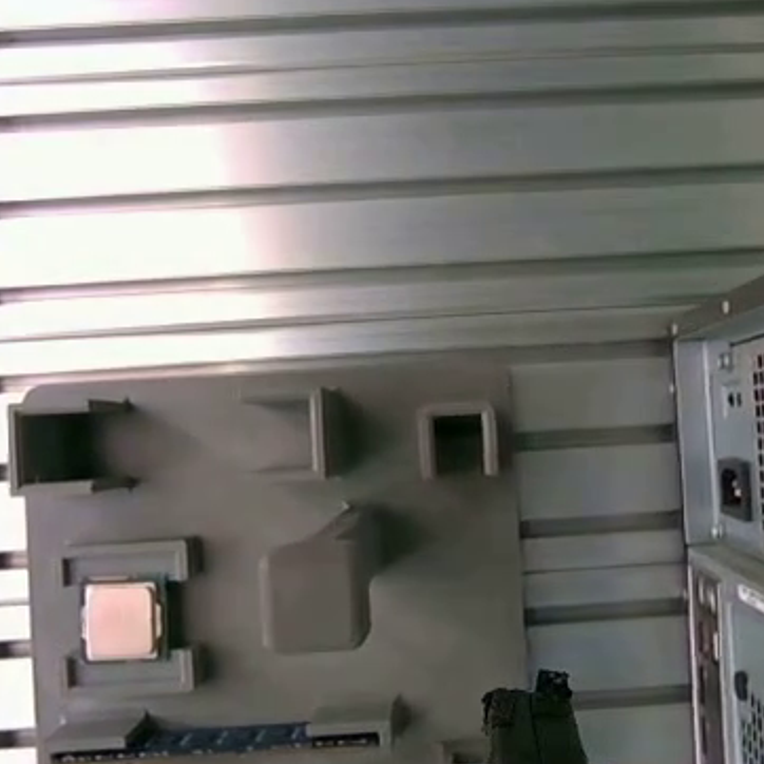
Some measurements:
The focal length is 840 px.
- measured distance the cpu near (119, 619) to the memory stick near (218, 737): 6.6 cm.
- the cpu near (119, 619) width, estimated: 3.4 cm.
